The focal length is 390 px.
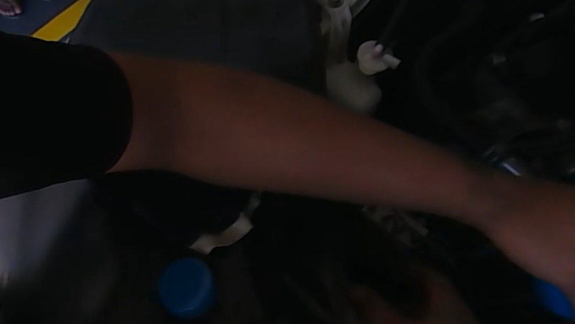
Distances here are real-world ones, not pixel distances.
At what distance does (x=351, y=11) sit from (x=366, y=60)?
0.069m

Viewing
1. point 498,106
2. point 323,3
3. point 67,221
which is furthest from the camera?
point 498,106

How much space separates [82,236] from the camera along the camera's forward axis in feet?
0.964

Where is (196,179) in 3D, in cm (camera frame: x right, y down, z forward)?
(-7.2, 1.4, 29.7)

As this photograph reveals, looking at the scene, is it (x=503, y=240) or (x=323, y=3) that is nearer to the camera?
(x=503, y=240)

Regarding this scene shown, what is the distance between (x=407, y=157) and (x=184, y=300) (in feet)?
0.619

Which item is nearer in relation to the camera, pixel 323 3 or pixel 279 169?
pixel 279 169

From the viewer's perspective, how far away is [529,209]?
0.948ft

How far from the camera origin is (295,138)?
0.891ft

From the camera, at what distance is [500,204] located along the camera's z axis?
0.292 meters

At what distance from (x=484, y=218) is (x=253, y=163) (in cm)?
17.1

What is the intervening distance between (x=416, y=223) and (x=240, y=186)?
33.2cm

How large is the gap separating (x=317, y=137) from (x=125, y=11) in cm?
31.8

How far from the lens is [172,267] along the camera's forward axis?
0.281 metres

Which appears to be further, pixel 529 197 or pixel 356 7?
pixel 356 7

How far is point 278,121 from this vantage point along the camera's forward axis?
10.64 inches

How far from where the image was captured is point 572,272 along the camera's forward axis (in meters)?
0.291

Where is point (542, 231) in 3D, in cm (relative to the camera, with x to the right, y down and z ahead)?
(17.2, 4.8, 29.1)

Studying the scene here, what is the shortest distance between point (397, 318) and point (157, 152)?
195 mm

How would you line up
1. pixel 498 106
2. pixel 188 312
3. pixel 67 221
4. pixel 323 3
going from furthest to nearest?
pixel 498 106
pixel 323 3
pixel 67 221
pixel 188 312

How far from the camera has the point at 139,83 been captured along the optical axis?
0.240 metres

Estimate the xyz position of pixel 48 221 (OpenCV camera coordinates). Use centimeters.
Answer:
(-20.0, 5.0, 30.0)

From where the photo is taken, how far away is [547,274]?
298mm
